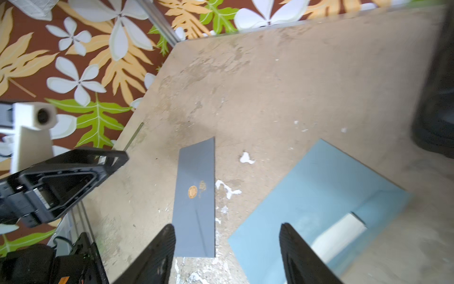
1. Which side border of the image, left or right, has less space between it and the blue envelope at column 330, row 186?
right
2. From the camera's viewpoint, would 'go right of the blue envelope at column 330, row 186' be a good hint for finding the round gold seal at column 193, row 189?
no
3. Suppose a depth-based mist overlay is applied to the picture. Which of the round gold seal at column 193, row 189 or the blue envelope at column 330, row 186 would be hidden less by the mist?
the blue envelope
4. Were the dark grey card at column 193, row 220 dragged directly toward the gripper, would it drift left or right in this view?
right
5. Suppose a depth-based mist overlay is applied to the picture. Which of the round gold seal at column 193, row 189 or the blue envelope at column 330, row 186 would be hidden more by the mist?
the round gold seal
